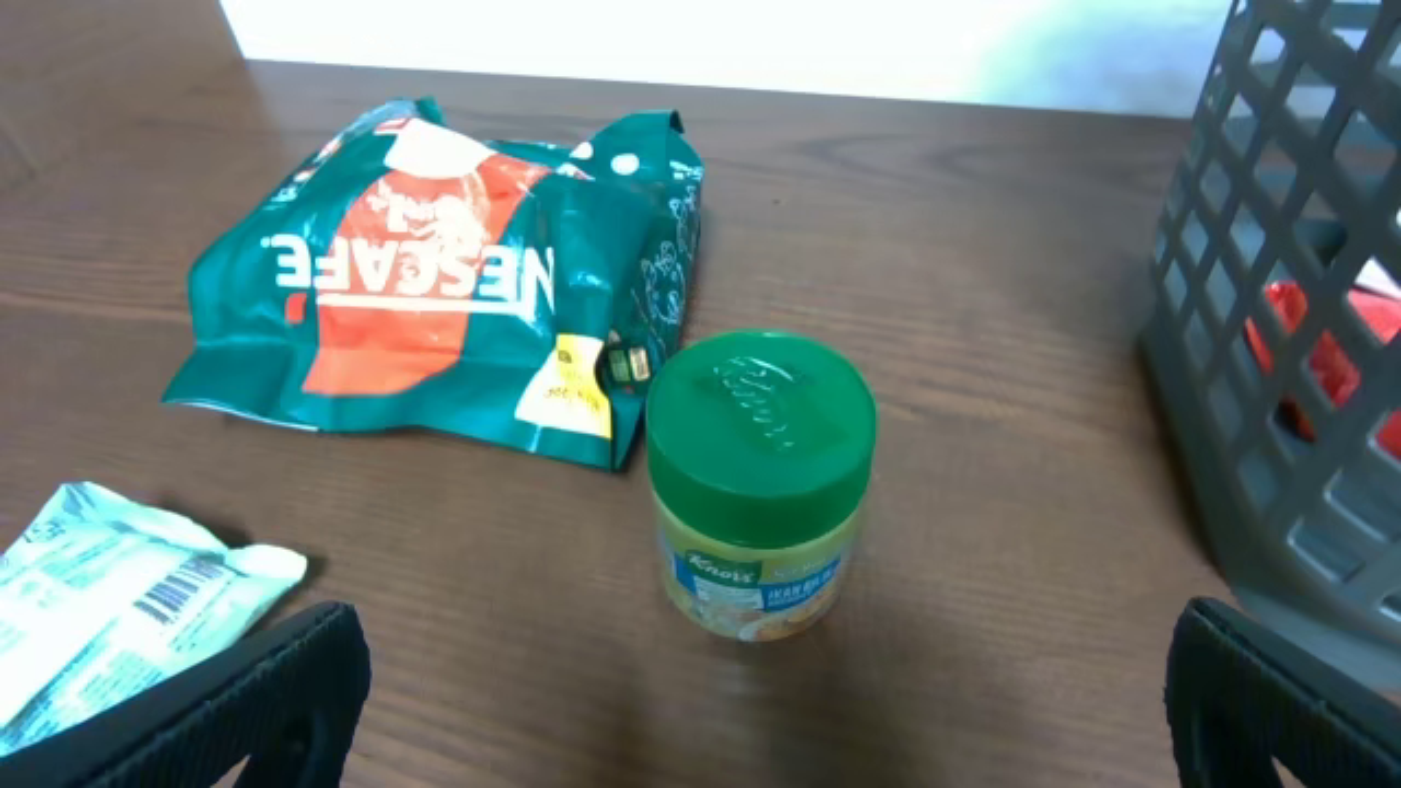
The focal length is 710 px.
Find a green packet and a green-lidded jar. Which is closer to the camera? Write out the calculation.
Green packet: pixel (441, 292), depth: about 29.2 cm
Green-lidded jar: pixel (760, 403), depth: about 20.4 cm
Compare the depths: 20.4 < 29.2
Closer to the camera: green-lidded jar
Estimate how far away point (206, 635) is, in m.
0.22
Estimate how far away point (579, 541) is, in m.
0.27
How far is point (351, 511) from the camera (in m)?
0.28
